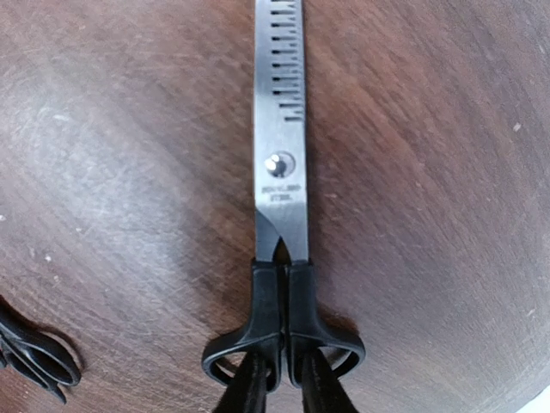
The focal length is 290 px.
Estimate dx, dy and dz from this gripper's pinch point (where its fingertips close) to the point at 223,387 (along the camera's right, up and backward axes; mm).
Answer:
(-24, -18, -7)

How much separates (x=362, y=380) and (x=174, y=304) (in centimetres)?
8.4

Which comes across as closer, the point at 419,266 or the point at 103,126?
the point at 103,126

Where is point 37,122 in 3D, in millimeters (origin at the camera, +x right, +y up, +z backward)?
(-62, 21, -55)

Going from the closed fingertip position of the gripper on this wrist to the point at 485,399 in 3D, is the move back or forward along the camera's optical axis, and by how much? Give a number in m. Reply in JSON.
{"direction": "forward", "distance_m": 0.055}

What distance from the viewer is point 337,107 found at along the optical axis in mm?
61

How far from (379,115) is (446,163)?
2.4 cm

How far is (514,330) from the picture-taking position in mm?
109

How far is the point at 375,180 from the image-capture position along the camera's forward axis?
69mm

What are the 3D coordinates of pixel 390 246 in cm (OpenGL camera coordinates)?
(3.1, -1.2, -7.7)

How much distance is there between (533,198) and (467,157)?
41mm

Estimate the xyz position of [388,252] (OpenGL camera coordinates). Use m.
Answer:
(0.031, -0.013, -0.078)

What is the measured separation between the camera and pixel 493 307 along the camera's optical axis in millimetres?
96

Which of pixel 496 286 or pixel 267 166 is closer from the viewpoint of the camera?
pixel 267 166

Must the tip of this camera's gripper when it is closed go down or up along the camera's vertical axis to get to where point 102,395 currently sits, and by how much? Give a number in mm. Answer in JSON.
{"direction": "down", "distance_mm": 38}

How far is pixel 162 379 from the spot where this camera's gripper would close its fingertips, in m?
0.05

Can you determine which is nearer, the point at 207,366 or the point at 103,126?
the point at 103,126

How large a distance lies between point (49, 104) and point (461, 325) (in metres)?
0.16

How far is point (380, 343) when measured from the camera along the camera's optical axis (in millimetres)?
95

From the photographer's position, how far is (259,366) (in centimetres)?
7.9

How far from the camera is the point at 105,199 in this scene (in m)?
0.07

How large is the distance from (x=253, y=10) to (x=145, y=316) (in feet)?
0.29

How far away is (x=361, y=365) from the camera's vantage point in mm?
99

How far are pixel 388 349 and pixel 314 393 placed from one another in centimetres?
4.4

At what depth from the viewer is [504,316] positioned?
10.1cm
